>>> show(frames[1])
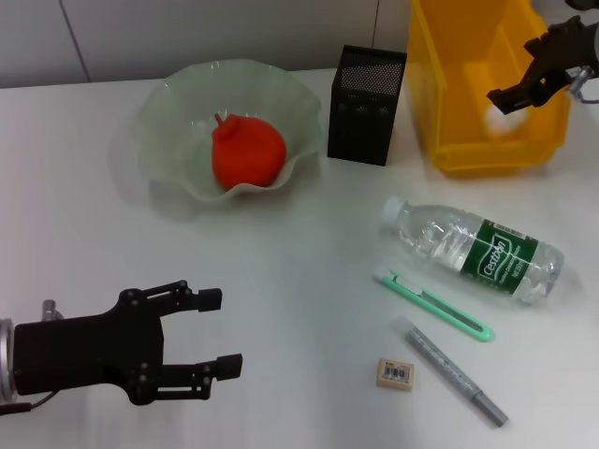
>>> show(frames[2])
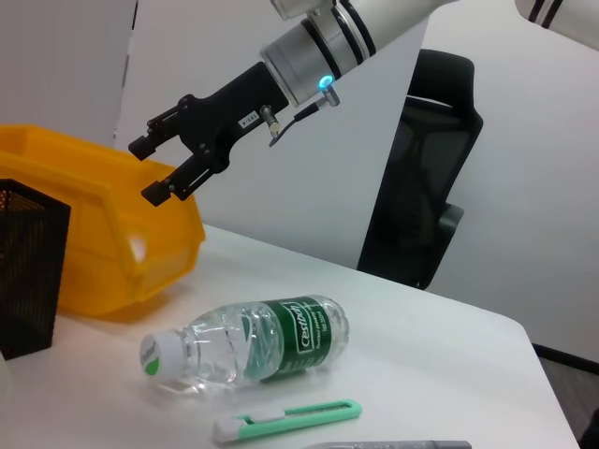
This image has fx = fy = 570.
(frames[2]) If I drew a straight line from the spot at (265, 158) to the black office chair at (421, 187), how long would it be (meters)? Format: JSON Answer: {"estimate_m": 1.45}
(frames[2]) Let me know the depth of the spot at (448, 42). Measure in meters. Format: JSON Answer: {"estimate_m": 2.27}
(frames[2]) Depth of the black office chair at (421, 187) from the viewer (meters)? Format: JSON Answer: {"estimate_m": 2.18}
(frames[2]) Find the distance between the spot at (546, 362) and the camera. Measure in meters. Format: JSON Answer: {"estimate_m": 2.68}
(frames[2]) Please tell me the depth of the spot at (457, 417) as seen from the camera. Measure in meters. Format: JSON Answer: {"estimate_m": 0.48}
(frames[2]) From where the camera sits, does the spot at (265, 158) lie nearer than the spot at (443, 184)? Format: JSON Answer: {"estimate": true}
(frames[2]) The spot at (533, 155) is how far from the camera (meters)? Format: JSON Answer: {"estimate_m": 2.35}
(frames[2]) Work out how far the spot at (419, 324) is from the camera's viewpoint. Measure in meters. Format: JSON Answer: {"estimate_m": 0.66}
